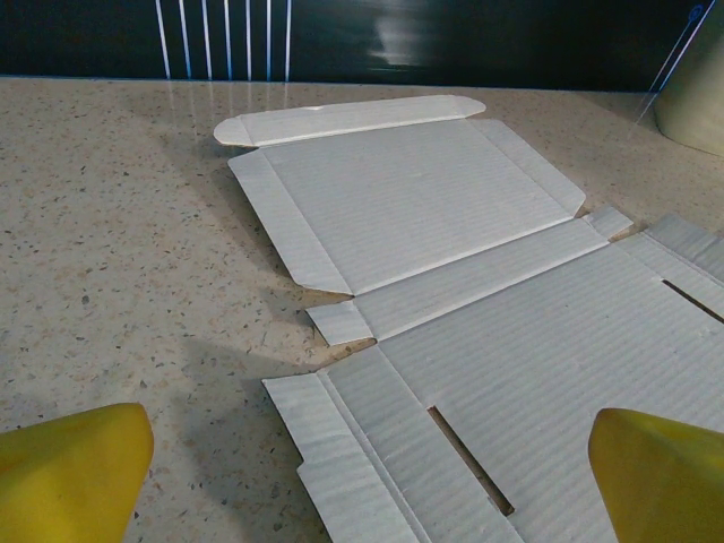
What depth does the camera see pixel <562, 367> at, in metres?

around 0.223 m

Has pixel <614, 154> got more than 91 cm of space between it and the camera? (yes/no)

no

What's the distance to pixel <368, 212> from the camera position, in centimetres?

around 28.4 cm

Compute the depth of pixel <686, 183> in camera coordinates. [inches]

around 15.5 in

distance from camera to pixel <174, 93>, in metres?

around 0.363 m

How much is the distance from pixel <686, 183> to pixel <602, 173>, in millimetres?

around 85 mm

